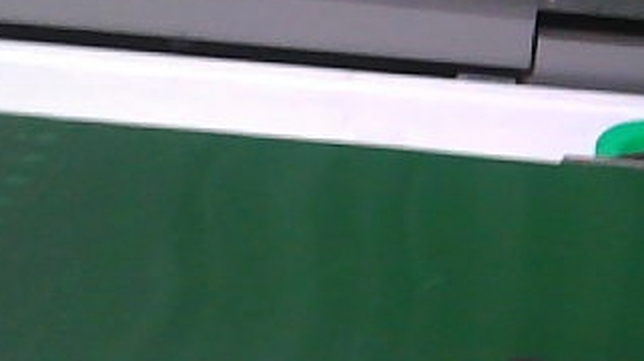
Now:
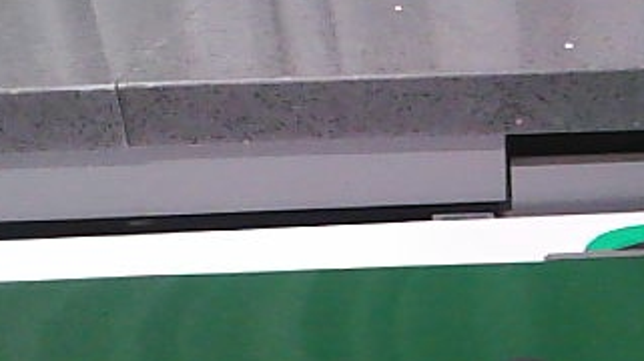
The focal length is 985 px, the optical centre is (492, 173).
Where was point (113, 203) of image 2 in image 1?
[157, 21]
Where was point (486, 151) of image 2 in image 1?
[516, 20]
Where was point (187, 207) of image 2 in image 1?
[227, 34]
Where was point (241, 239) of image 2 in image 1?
[276, 72]
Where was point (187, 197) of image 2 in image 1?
[228, 25]
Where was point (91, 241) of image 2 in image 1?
[135, 55]
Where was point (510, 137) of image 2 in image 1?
[541, 12]
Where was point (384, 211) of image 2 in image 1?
[412, 62]
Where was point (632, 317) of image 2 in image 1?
[633, 230]
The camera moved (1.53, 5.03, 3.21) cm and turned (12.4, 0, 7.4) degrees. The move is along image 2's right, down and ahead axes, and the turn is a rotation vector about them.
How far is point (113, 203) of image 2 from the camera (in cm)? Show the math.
Same point in image 1: (157, 21)
Lens distortion: small
Without the rotation = (157, 21) rotated by (-12.4, 0, -7.4) degrees = (156, 279)
Parallax in y = 279 − 203 = 76 px
Pixels from centre = 279 − 173 = 106 px
Depth = (focal length × move down − pixels from centre × move ahead) / parallax = (985 × 5.03 − 106 × 3.21) / 76 = (4954.55 − 340.26) / 76 = 4614.29 / 76 = 60.7 cm
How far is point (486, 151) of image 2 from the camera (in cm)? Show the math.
Same point in image 1: (516, 20)
Lens distortion: small
Without the rotation = (516, 20) rotated by (-12.4, 0, -7.4) degrees = (510, 232)
Parallax in y = 232 − 151 = 81 px
Pixels from centre = 232 − 173 = 59 px
Depth = (focal length × move down − pixels from centre × move ahead) / parallax = (985 × 5.03 − 59 × 3.21) / 81 = (4954.55 − 189.39) / 81 = 4765.16 / 81 = 58.8 cm
